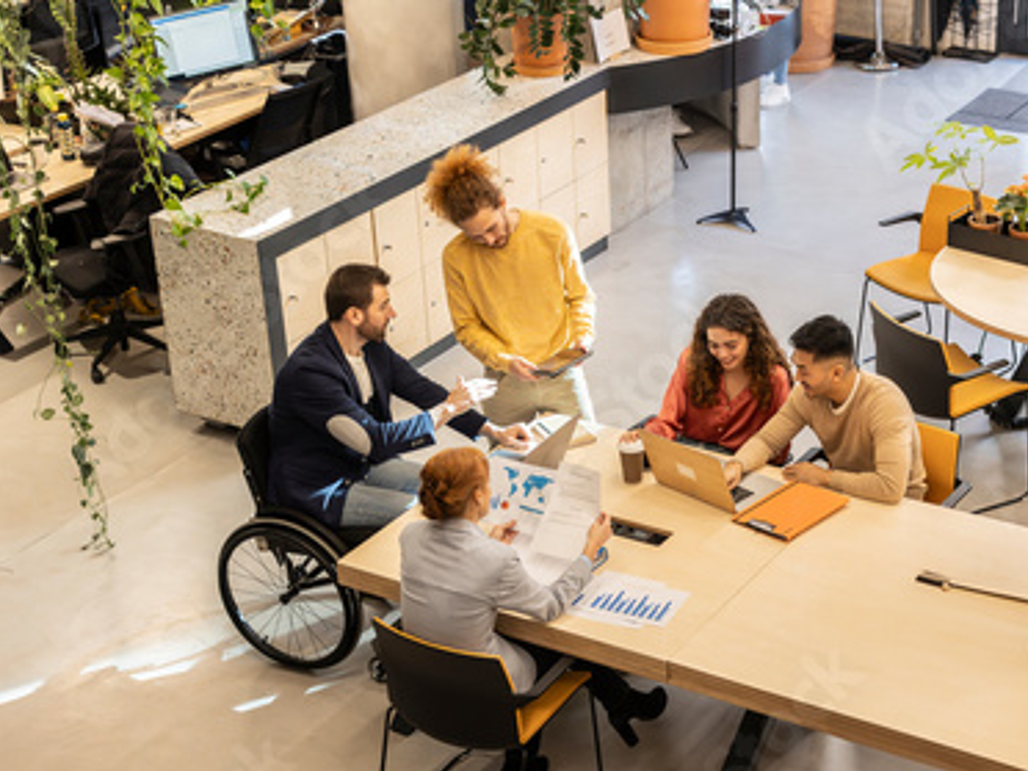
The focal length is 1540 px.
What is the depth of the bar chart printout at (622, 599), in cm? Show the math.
Opposite edges: (582, 591), (677, 611)
True size ≈ 27.1 cm
Size in pixels = √((677 − 582)² + (611 − 591)²) = 97 px
Depth = focal length × true size ÷ size in pixels = 1540 × 27.1 ÷ 97 = 430.2 cm
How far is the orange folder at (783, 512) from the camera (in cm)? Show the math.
Opposite edges: (733, 520), (848, 499)
True size ≈ 35.3 cm
Size in pixels = √((848 − 733)² + (520 − 499)²) = 117 px
Depth = focal length × true size ÷ size in pixels = 1540 × 35.3 ÷ 117 = 464.6 cm
